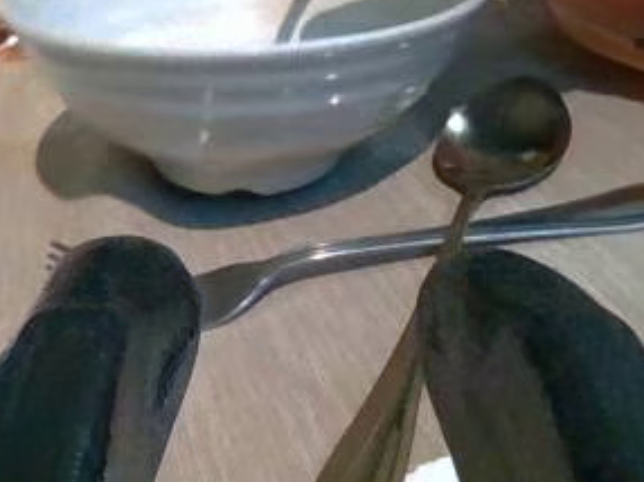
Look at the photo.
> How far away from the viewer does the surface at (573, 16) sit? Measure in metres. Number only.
0.361
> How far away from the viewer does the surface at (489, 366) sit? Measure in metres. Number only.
0.087
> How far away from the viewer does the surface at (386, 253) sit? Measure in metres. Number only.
0.276
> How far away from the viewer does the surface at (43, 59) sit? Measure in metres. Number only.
0.276
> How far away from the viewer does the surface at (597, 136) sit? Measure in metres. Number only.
0.318
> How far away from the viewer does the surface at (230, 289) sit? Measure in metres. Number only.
0.272
